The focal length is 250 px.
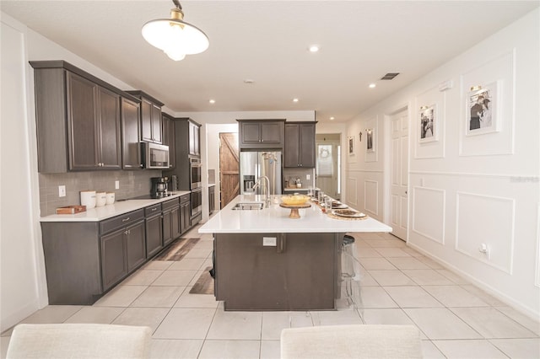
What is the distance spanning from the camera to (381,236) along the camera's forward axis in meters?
4.79

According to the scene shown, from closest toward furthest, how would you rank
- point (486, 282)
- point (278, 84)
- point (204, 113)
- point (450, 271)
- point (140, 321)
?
point (140, 321)
point (486, 282)
point (450, 271)
point (278, 84)
point (204, 113)

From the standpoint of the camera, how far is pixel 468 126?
9.36 feet

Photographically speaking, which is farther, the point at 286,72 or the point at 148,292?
the point at 286,72

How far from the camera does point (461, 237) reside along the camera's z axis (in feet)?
9.80

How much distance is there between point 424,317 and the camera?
2227 millimetres

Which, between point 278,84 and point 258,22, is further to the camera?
point 278,84

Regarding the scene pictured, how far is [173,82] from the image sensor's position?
3834 mm

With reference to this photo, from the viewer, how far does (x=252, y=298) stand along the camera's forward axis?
2309 millimetres

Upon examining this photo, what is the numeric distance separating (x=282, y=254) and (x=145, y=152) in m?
2.63

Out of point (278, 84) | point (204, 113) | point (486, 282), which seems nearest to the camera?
point (486, 282)

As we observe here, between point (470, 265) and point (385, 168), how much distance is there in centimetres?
248

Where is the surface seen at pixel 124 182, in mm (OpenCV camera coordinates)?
(-2223, 45, 3822)

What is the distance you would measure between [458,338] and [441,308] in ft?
1.42

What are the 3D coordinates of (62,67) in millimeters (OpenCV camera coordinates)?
(-1929, -1037, 2320)

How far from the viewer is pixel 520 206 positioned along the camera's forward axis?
90.0 inches

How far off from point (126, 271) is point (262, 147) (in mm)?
3523

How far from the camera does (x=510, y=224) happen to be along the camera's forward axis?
238 centimetres

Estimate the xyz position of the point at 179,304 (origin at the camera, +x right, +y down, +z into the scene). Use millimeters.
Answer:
(-893, 1233, 2463)

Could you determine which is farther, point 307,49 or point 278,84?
point 278,84

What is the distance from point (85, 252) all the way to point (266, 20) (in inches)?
109

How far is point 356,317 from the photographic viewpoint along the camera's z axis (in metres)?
2.23

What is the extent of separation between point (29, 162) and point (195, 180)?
313 centimetres
